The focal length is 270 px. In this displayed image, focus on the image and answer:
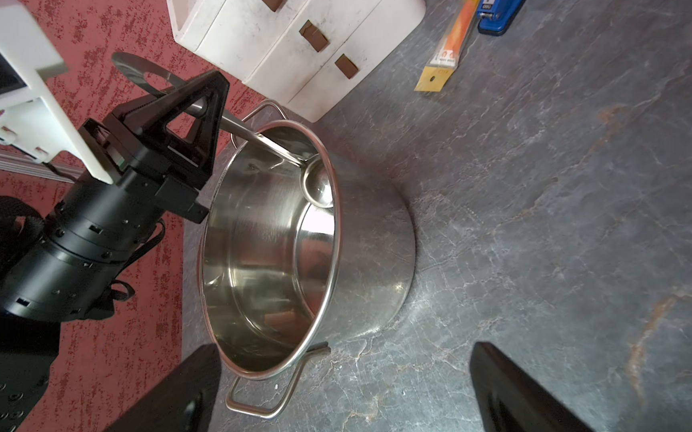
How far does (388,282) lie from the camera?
11.80 inches

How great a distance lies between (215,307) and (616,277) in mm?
429

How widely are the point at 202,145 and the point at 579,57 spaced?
380mm

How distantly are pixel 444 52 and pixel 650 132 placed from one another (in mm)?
227

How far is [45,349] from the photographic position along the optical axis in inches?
7.11

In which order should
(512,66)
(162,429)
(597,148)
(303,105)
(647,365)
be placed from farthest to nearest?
1. (303,105)
2. (512,66)
3. (597,148)
4. (647,365)
5. (162,429)

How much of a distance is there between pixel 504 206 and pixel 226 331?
0.360 metres

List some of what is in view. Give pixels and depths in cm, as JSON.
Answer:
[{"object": "pot", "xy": [374, 242], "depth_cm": 26.8}]

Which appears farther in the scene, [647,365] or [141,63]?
[647,365]

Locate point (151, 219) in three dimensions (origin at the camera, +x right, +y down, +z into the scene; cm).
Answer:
(-14.7, 0.2, 20.1)

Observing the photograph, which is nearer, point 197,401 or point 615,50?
point 197,401

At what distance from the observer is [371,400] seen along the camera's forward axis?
36.5cm

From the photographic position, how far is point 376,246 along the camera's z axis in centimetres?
27.1

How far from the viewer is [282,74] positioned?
41.8 cm

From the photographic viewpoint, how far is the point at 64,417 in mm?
587

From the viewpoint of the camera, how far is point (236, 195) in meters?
0.401

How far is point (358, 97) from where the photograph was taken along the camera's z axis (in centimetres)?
46.8

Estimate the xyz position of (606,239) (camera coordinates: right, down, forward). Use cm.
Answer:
(23.4, 1.9, 24.6)
